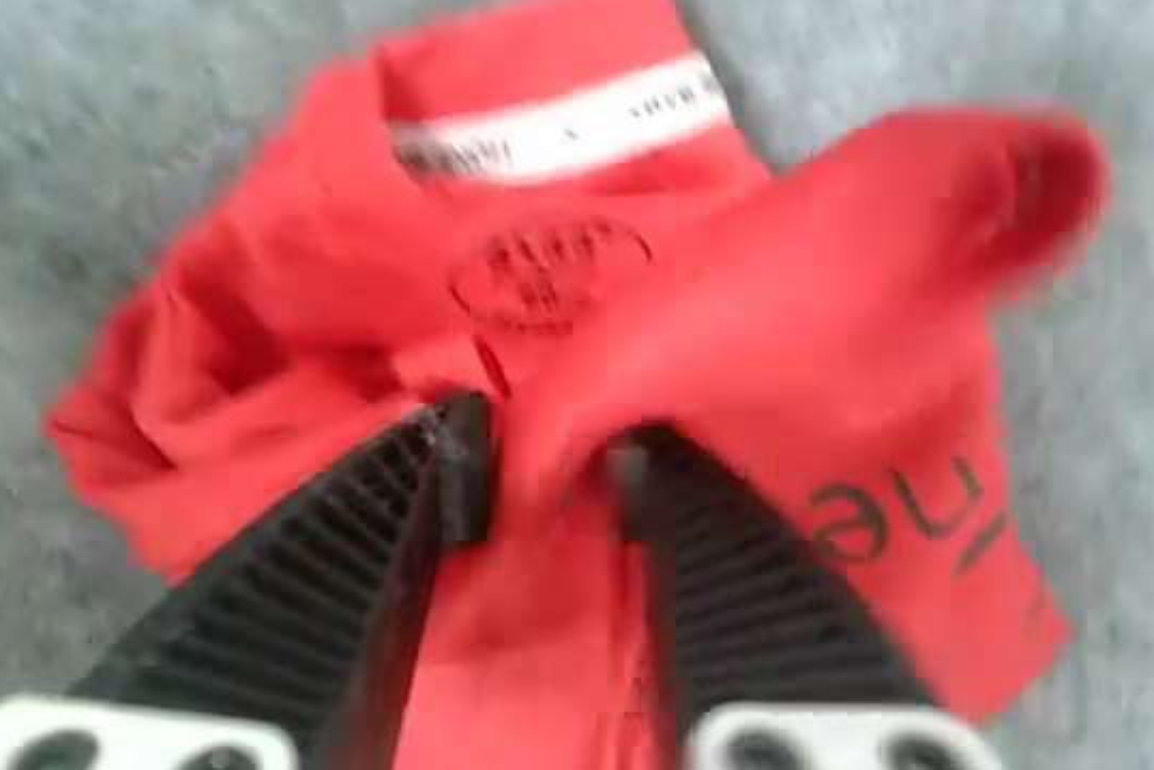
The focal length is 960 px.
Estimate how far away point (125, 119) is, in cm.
17.0
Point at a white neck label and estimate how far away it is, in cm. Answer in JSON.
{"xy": [616, 121], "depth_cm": 15.6}
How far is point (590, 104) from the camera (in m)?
0.156
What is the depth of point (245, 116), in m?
0.171
